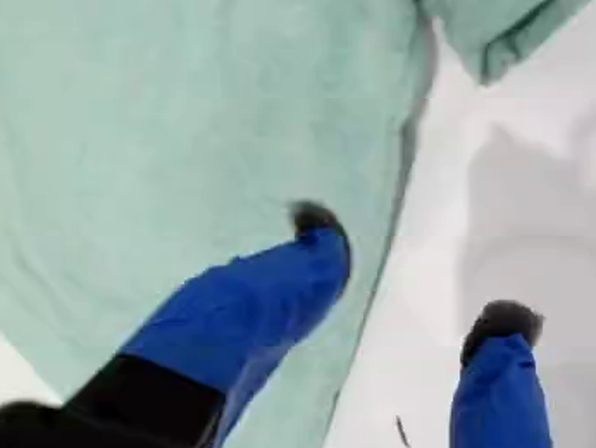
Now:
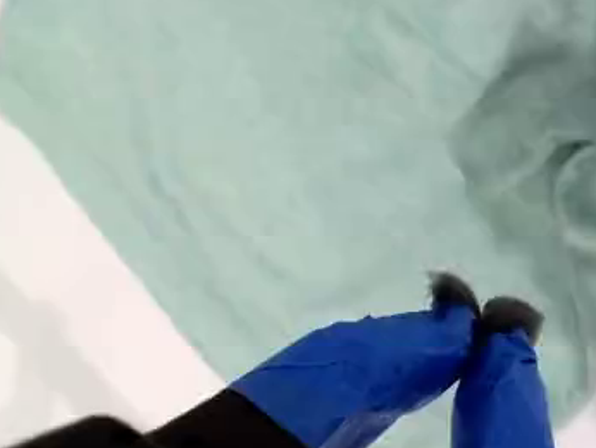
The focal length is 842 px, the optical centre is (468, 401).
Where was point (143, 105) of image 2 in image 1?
out of view
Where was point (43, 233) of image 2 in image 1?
out of view
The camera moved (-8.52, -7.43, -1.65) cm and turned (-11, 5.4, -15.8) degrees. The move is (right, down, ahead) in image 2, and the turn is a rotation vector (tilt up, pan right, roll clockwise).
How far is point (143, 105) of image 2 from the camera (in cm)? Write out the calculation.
In image 1: out of view, so can't triangulate
Estimated depth ≈ 36.7 cm
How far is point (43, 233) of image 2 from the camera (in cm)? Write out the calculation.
In image 1: out of view, so can't triangulate
Estimated depth ≈ 42.9 cm
